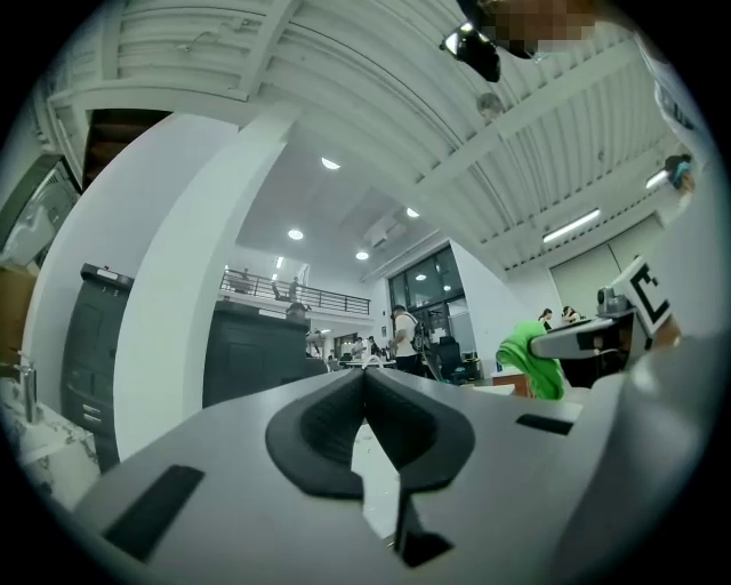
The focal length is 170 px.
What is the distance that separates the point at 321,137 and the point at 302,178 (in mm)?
3423

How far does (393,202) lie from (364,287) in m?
4.117

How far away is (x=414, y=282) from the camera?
21.229 feet

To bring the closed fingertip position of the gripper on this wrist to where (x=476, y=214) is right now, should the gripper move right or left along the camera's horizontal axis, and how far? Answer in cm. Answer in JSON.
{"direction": "right", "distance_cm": 166.5}

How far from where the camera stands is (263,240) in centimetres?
542.3

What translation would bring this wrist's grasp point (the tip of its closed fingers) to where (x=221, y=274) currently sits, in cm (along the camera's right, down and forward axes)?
(-55.1, -9.6, 43.8)

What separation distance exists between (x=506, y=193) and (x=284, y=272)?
651.6 centimetres

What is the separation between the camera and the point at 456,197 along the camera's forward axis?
1.920 metres

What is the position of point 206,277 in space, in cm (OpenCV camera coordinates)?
(-44.8, -2.5, 39.0)

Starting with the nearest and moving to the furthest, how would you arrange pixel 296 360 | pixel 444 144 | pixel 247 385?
pixel 247 385 → pixel 296 360 → pixel 444 144

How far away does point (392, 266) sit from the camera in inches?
273.81

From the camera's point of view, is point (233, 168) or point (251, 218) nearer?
point (233, 168)

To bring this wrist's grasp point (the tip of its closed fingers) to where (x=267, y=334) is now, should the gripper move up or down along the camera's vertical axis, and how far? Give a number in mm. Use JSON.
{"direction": "down", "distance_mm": 169}

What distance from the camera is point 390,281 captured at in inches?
294.18

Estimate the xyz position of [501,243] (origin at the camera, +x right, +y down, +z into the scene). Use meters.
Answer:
(2.646, -0.805, 2.719)

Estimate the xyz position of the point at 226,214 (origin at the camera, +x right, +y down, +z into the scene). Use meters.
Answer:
(-0.458, -0.241, 0.464)

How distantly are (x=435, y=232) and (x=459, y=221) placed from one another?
10.906 ft

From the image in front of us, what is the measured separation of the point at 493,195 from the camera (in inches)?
72.17

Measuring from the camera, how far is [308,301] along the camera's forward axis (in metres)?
6.178

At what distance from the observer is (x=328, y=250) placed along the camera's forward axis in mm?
6459

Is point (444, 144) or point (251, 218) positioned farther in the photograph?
point (251, 218)

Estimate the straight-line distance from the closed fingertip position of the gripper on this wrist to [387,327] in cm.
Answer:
678.2

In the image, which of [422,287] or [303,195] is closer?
[303,195]

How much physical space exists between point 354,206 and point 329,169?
129.8cm

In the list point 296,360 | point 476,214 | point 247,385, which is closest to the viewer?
point 247,385

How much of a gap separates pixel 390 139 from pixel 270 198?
4263 mm

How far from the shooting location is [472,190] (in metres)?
1.798
